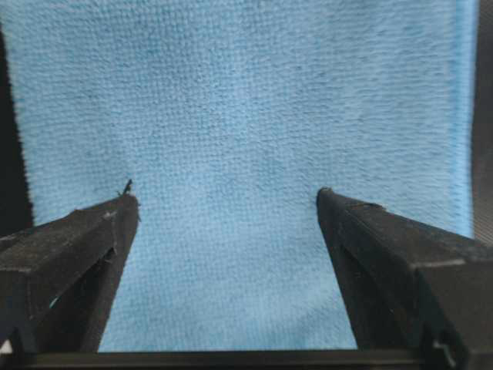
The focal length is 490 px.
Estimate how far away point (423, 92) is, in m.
0.170
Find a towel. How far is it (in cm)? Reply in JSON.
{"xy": [231, 101], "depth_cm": 16.9}
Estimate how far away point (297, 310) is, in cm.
18.7
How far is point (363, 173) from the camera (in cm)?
17.6
